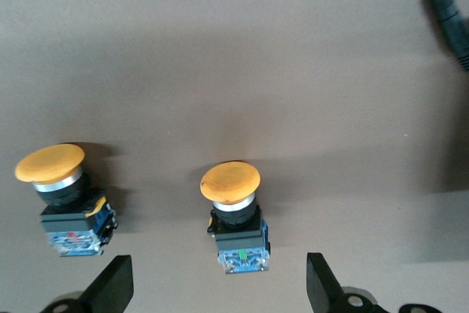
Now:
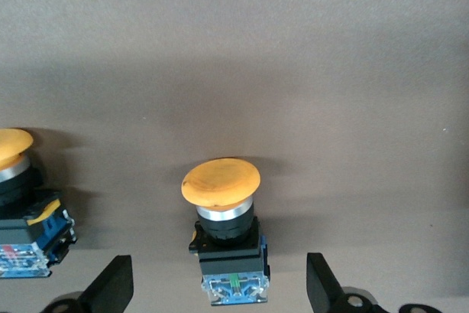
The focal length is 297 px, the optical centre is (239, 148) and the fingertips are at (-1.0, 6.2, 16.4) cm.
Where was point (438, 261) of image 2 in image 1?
[405, 235]
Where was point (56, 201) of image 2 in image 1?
[103, 198]
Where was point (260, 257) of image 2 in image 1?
[262, 236]
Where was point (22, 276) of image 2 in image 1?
[82, 254]
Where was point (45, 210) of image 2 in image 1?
[96, 205]
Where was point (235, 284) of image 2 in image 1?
[243, 257]
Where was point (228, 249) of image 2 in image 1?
[237, 231]
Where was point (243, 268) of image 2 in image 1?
[249, 245]
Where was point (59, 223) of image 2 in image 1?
[105, 214]
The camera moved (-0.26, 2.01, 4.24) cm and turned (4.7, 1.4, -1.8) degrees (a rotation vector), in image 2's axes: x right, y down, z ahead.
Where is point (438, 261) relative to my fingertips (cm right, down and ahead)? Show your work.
Match in image 1: (405, 235)
Lens distortion: small
With the camera's turn undone = (405, 235) rotated by (-4.7, -1.4, 1.8) degrees = (397, 266)
Disparity in x = 397 - 438 = -41 px
Pixels from centre = 397 - 239 = 158 px
Depth = (focal length * move right - pixels from centre * move ahead) / disparity = (297 * (-0.26) - 158 * 4.24) / (-41) = (-77.22 - 669.92) / (-41) = -747.14 / (-41) = 18.2 cm
Right of the camera = (x - centre x) * depth / focal length = (438 - 239) * 18.2 / 297 = 12.2 cm
Down from the camera = (y - centre y) * depth / focal length = (261 - 148) * 18.2 / 297 = 6.9 cm
Offset = (right, down, depth) - fingertips = (12.2, 6.9, 18.2) - (-1.0, 6.2, 16.4) = (13.2, 0.7, 1.8) cm
Between the fingers? no
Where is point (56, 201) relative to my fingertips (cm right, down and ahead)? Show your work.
Match in image 1: (103, 198)
Lens distortion: small
With the camera's turn undone = (103, 198) rotated by (-4.7, -1.4, 1.8) degrees = (90, 220)
Disparity in x = 90 - 56 = 34 px
Pixels from centre = 90 - 239 = -149 px
Depth = (focal length * move right - pixels from centre * move ahead) / disparity = (297 * (-0.26) - (-149) * 4.24) / 34 = (-77.22 - (-631.76)) / 34 = 554.54 / 34 = 16.3 cm
Right of the camera ≈ -10.2 cm
Down from the camera ≈ 2.9 cm
Offset = (right, down, depth) - fingertips = (-10.2, 2.9, 16.3) - (-1.0, 6.2, 16.4) = (-9.2, -3.3, -0.1) cm
Between the fingers? no
